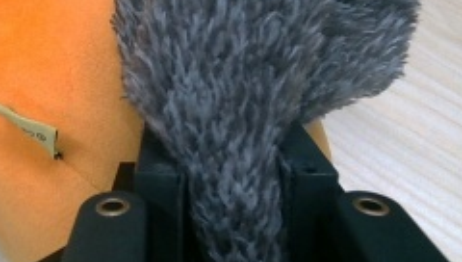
Quick check: how far is the small tan label near column 24, row 126 from the spot at column 288, row 110, in cm? A rough figure will do. Answer in a sentence. It comes to 6 centimeters.
How far is it from the spot at column 393, row 70 over to the spot at column 330, row 180, in cm? A rough figure will do. Tell me briefly. Looks like 4 centimeters.
Seen from the camera, which is farther off, the small tan label near column 24, row 126 or the spot at column 403, row 182? Answer in a sentence. The spot at column 403, row 182 sits farther back.
The spot at column 453, row 237 closer than the spot at column 85, row 79? No.
